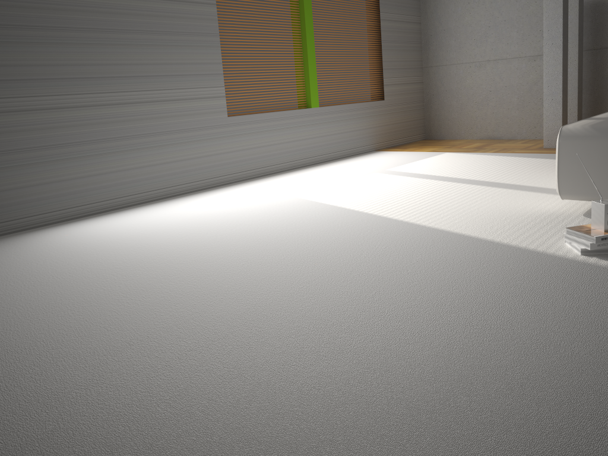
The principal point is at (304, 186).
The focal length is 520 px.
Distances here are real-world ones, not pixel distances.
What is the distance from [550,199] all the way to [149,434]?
3.06m

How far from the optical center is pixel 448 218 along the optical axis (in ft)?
10.6

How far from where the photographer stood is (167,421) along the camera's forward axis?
139 centimetres

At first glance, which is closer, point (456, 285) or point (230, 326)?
point (230, 326)

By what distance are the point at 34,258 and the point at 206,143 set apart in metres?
2.21

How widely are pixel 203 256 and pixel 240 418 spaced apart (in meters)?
1.55

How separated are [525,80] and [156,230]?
216 inches

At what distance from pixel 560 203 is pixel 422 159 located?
103 inches

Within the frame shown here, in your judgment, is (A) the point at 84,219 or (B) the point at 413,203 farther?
(A) the point at 84,219

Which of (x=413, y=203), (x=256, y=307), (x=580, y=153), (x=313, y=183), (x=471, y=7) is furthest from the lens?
(x=471, y=7)

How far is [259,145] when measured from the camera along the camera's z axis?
18.2 feet

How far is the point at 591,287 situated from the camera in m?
2.04

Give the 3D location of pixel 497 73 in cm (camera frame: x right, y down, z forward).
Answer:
(266, -154, 720)

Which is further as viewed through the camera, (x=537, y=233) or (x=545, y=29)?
(x=545, y=29)

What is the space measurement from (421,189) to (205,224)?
1761 mm

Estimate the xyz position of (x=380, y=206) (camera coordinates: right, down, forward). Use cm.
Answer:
(55, 14, 373)

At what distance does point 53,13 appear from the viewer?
3.91 m

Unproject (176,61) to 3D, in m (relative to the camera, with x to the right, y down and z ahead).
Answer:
(-1.15, -1.12, 4.72)

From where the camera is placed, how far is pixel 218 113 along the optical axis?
201 inches

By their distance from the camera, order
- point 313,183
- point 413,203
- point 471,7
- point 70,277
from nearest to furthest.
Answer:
point 70,277 < point 413,203 < point 313,183 < point 471,7

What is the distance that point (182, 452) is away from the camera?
126cm

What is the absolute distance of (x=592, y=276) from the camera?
84.1 inches

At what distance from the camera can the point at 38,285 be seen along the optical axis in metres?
2.58
